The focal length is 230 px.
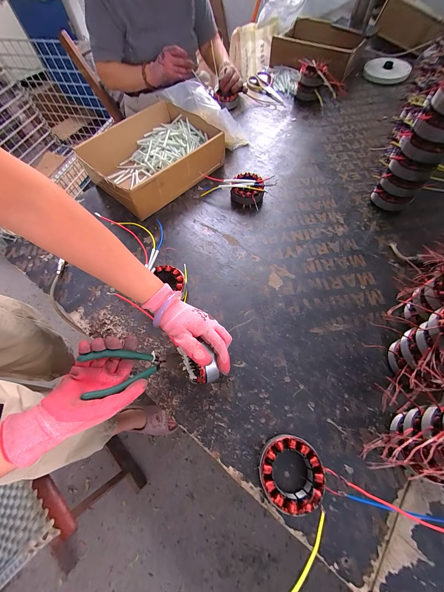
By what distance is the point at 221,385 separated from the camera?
398 millimetres

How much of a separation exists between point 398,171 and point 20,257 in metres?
0.890

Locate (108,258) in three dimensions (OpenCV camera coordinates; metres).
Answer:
(-0.151, -0.050, 0.302)

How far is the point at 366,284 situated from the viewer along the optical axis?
0.479m

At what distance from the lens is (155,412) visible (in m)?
0.818

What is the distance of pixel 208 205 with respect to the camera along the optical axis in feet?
1.981

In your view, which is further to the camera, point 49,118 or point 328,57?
point 49,118

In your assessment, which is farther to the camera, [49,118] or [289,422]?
[49,118]

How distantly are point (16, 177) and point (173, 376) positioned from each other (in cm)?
34.2

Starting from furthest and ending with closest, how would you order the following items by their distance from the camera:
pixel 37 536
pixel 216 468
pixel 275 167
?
pixel 216 468 > pixel 275 167 > pixel 37 536

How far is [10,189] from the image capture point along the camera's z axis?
228 millimetres

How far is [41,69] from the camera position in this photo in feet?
3.775

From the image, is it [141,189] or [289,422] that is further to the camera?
[141,189]

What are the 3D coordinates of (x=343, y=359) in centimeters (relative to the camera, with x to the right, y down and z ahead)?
(22.0, 11.5, 41.1)

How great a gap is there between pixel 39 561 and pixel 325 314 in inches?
44.74

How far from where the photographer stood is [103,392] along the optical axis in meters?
0.289

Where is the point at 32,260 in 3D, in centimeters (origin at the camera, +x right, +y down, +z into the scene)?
(-45.0, -8.4, 53.7)

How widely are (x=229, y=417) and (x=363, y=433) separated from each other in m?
0.213

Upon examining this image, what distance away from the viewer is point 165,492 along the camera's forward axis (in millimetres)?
772

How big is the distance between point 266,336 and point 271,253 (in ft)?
0.658

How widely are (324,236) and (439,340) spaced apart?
31.5cm

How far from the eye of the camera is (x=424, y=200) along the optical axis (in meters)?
0.569

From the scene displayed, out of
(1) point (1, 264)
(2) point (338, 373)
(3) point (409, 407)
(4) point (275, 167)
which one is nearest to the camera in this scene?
(3) point (409, 407)
